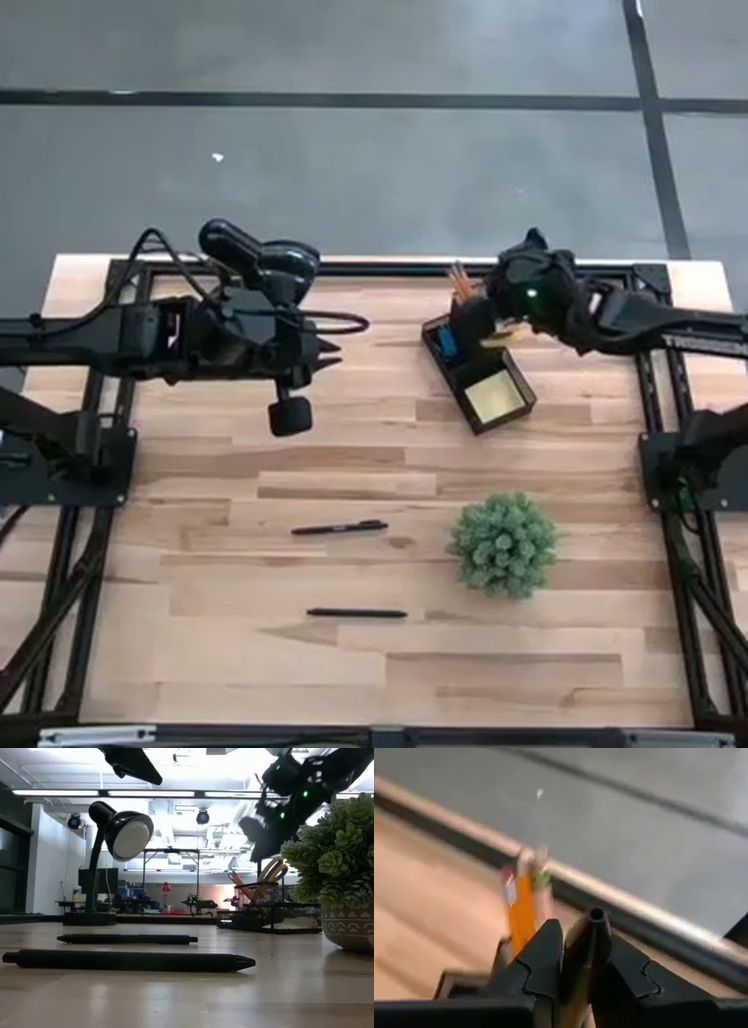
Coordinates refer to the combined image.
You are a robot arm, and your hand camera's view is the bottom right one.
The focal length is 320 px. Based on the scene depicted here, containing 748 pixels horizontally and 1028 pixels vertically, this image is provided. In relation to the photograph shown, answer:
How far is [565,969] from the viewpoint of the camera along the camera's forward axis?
3.13 inches

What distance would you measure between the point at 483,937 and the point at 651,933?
155 millimetres

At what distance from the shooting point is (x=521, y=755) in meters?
2.021

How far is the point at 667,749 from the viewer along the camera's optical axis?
6.918 feet

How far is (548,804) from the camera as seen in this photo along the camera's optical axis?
173.4 cm

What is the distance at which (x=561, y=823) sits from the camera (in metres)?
1.646

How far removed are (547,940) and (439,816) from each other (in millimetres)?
334

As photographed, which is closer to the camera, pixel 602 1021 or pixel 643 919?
pixel 602 1021

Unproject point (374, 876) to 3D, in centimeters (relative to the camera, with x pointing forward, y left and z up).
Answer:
(33.7, 20.6, 1.3)

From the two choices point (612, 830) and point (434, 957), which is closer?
point (434, 957)

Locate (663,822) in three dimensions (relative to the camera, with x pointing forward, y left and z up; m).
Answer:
(1.677, -0.538, 0.346)

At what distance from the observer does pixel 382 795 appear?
39.6cm

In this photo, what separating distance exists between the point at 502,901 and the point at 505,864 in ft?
0.139

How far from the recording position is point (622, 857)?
1.521 meters

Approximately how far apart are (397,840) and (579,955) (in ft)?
1.187

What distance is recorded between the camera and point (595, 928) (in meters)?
0.072

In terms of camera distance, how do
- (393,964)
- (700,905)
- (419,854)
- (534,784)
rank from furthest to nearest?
(534,784)
(700,905)
(419,854)
(393,964)
